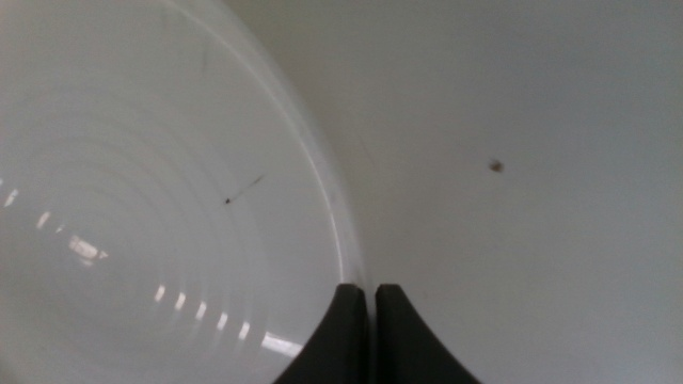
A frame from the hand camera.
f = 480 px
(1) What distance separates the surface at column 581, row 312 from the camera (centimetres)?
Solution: 13.1 cm
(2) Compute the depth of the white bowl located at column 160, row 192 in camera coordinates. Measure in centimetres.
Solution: 14.2 cm
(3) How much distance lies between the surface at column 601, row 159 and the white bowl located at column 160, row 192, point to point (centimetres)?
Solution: 12.1 cm
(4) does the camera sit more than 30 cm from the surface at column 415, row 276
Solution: nope
